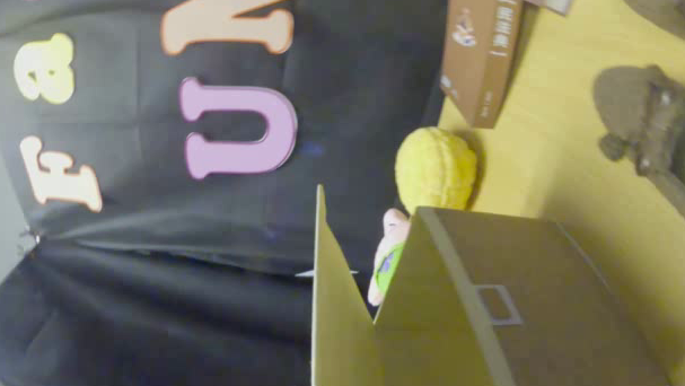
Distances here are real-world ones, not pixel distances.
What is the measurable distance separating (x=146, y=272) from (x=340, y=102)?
84.0 centimetres

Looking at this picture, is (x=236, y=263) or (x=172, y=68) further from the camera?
(x=236, y=263)

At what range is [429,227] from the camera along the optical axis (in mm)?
306

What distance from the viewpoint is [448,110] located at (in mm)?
759

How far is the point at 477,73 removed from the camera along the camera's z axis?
1.640 ft

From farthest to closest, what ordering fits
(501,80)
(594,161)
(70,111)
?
(70,111) > (501,80) > (594,161)

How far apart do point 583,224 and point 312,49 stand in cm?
73.3

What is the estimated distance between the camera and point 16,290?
0.84 metres

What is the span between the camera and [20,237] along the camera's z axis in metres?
1.11

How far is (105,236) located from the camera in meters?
1.13

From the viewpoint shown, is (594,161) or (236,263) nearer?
(594,161)

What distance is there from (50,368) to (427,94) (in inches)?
49.50

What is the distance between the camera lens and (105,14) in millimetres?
710

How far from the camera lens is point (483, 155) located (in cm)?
58.4

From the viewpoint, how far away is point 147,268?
3.513 ft

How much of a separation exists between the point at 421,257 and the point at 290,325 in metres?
0.71

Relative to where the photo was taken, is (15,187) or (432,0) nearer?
(432,0)

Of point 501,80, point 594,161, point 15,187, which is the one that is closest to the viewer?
point 594,161

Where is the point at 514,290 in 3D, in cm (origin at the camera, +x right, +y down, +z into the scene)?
(12.1, 7.3, 23.1)

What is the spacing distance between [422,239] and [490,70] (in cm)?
31.4

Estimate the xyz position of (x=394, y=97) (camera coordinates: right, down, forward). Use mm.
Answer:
(131, -281, 910)

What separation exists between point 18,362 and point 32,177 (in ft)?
2.42

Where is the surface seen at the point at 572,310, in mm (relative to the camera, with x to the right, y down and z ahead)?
(169, 88, 218)
